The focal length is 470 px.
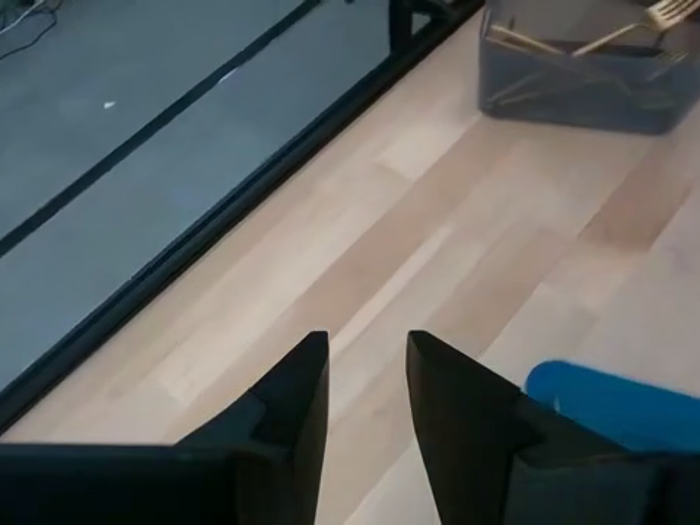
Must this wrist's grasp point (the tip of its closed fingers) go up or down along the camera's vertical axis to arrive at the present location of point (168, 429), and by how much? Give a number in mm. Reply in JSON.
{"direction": "down", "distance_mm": 107}

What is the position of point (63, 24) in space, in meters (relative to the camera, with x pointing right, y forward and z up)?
(-1.398, 2.210, 1.163)

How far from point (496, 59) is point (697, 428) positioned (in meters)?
0.320

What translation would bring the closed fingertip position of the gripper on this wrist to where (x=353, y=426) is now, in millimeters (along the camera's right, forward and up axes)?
(-1, 228, -98)

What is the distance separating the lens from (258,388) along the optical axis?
74 mm

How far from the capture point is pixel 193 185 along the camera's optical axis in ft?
5.201

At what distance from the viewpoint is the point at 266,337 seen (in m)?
0.378

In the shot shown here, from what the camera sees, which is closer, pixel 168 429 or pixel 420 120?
pixel 168 429

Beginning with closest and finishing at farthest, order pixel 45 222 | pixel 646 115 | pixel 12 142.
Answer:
pixel 646 115 < pixel 45 222 < pixel 12 142

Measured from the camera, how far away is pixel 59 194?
1.636m

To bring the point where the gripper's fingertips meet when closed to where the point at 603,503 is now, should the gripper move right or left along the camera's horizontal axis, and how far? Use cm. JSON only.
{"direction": "right", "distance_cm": 2.0}

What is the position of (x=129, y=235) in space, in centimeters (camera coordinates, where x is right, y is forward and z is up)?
(-72.4, 150.1, 8.8)

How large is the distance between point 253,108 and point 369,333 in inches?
61.39

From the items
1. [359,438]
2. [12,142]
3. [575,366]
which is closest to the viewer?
[575,366]

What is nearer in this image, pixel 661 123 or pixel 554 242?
pixel 554 242

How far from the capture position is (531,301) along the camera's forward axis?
0.374 m

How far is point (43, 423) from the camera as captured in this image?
14.10 inches

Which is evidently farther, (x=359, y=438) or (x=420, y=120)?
(x=420, y=120)

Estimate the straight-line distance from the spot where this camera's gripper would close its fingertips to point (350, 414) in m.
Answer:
0.250

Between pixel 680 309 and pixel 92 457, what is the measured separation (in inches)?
16.44

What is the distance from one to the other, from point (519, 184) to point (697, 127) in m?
0.170

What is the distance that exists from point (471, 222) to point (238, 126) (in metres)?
1.469

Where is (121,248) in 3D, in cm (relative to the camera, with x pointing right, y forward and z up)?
(-73.8, 147.8, 4.5)

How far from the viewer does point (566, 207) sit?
16.25 inches

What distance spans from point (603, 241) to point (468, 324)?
0.436ft

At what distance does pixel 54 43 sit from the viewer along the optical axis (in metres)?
2.132

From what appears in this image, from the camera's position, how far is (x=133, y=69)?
1957 mm
